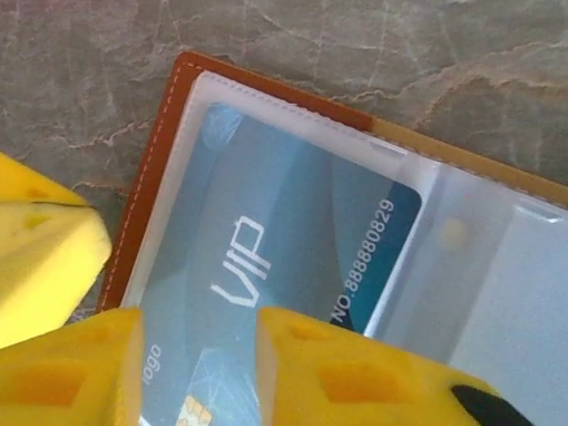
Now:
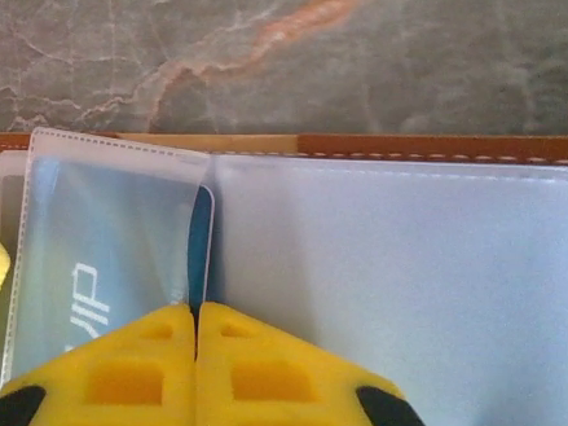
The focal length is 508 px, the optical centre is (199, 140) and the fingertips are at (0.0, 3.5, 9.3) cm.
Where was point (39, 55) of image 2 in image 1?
[276, 28]
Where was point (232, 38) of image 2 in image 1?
[553, 55]
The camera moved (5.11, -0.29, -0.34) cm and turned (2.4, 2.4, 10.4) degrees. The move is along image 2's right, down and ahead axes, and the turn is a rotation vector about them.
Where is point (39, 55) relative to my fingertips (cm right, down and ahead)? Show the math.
Same point in image 1: (276, 28)
Lens distortion: small
With the camera's turn undone = (276, 28) rotated by (-2.4, -2.4, -10.4) degrees = (235, 41)
Disparity in x = 235 - 39 = 196 px
Pixels from centre = 235 - 199 = 36 px
Depth = (focal length × move right - pixels from centre × move ahead) / disparity = (508 × 5.11 - 36 × (-0.34)) / 196 = (2595.88 - (-12.24)) / 196 = 2608.12 / 196 = 13.3 cm
Right of the camera = (x - centre x) × depth / focal length = (39 - 199) × 13.3 / 508 = -4.2 cm
Down from the camera = (y - centre y) × depth / focal length = (55 - 140) × 13.3 / 508 = -2.2 cm
From the fingertips = (right, down, depth) - fingertips = (-4.2, -2.2, 13.3) - (0.0, 3.5, 9.3) = (-4.2, -5.7, 4.0) cm
Between the fingers? no
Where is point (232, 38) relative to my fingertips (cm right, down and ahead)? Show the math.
Same point in image 1: (553, 55)
Lens distortion: small
With the camera's turn undone = (553, 55) rotated by (-2.4, -2.4, -10.4) degrees = (501, 20)
Disparity in x = 501 - 232 = 269 px
Pixels from centre = 501 - 199 = 302 px
Depth = (focal length × move right - pixels from centre × move ahead) / disparity = (508 × 5.11 - 302 × (-0.34)) / 269 = (2595.88 - (-102.68)) / 269 = 2698.56 / 269 = 10.0 cm
Right of the camera = (x - centre x) × depth / focal length = (232 - 199) × 10.0 / 508 = 0.6 cm
Down from the camera = (y - centre y) × depth / focal length = (38 - 140) × 10.0 / 508 = -2.0 cm
From the fingertips = (right, down, depth) - fingertips = (0.6, -2.0, 10.0) - (0.0, 3.5, 9.3) = (0.6, -5.5, 0.7) cm
Between the fingers? no
